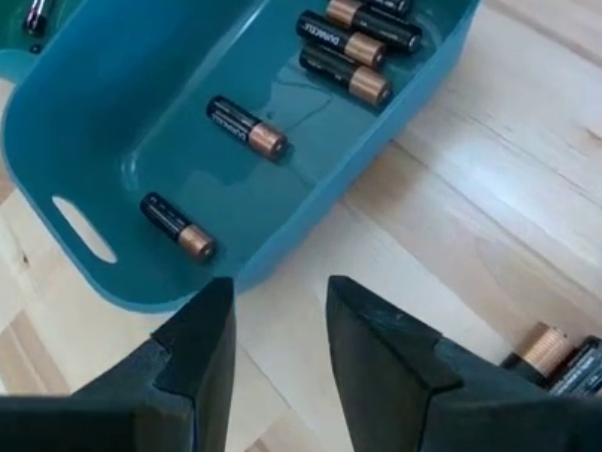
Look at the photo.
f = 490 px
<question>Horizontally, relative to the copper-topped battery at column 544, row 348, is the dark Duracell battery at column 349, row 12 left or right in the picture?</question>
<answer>left</answer>
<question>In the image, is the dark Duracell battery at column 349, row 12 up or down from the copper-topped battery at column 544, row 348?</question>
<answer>up</answer>
